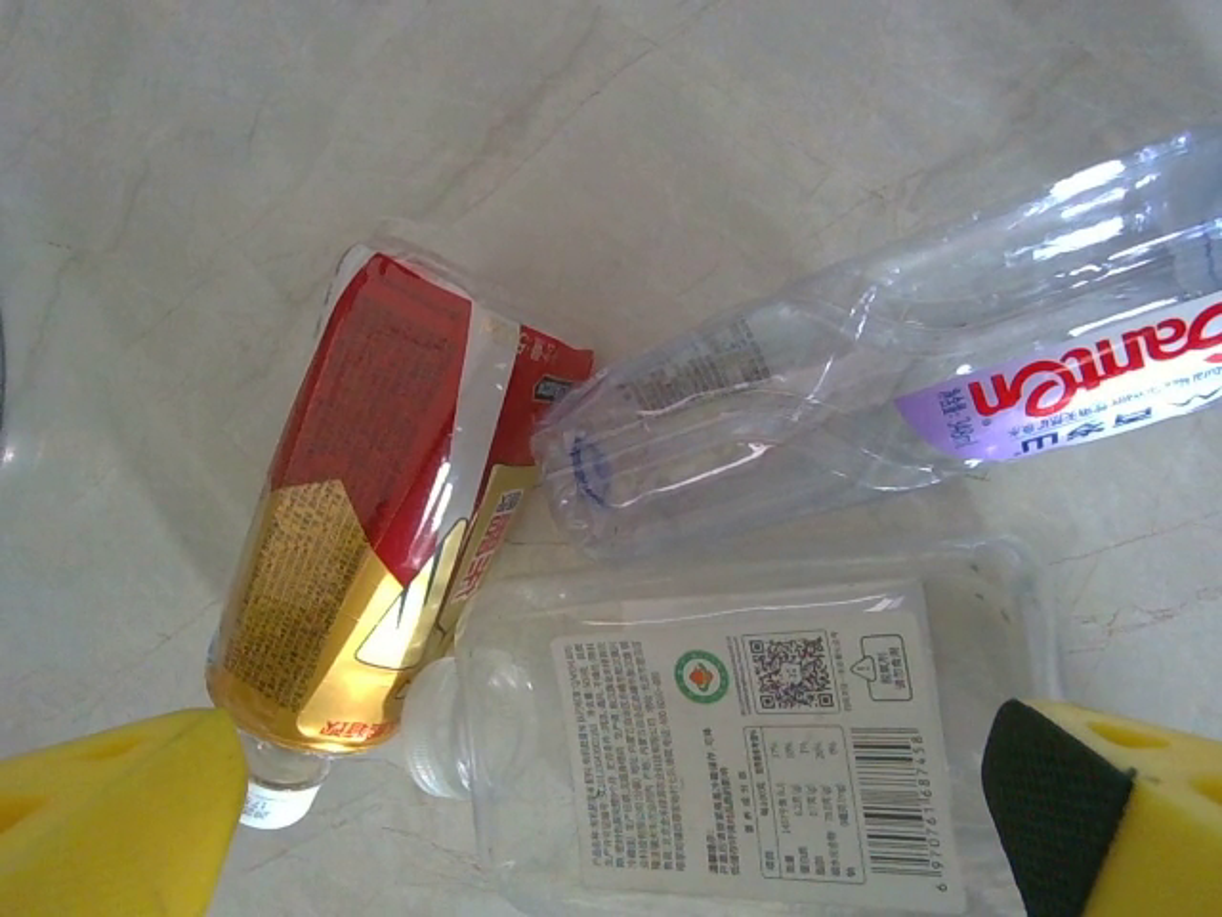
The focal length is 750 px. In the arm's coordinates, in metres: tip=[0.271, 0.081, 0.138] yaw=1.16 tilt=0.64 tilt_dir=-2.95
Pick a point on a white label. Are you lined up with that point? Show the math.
White label: at (757, 753)
Spot straight below the gripper: (748, 638)
Error right in the picture ≈ 0.001 m
Error up in the picture ≈ -0.025 m
Picture right, in the arm's axes = (cos(yaw), sin(yaw)) = (cos(1.16), sin(1.16)) = (0.399, 0.917)
Picture up, in the arm's axes = (-sin(yaw), cos(yaw)) = (-0.917, 0.399)
Move = error right × picture right + error up × picture up = 0.001 × (0.399, 0.917) + (-0.025) × (-0.917, 0.399) = (0.023, -0.009) m
New position = tip + move = (0.271, 0.081) + (0.023, -0.009) = (0.294, 0.072) m
Distance to move = √(0.023² + (-0.009)²) = 0.025 m
Lined up (within 0.02 m)? 0.025 ≥ 0.02, so no
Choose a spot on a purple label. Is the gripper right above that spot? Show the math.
Purple label: at (1152, 367)
Spot straight below the gripper: (748, 638)
Error right in the picture ≈ 0.075 m
Error up in the picture ≈ 0.053 m
Picture right, in the arm's axes = (cos(yaw), sin(yaw)) = (cos(1.16), sin(1.16)) = (0.399, 0.917)
Picture up, in the arm's axes = (-sin(yaw), cos(yaw)) = (-0.917, 0.399)
Move = error right × picture right + error up × picture up = 0.075 × (0.399, 0.917) + 0.053 × (-0.917, 0.399) = (-0.019, 0.090) m
New position = tip + move = (0.271, 0.081) + (-0.019, 0.090) = (0.252, 0.171) m
Distance to move = √((-0.019)² + 0.090²) = 0.092 m
Lined up (within 0.02 m)? 0.092 ≥ 0.02, so no
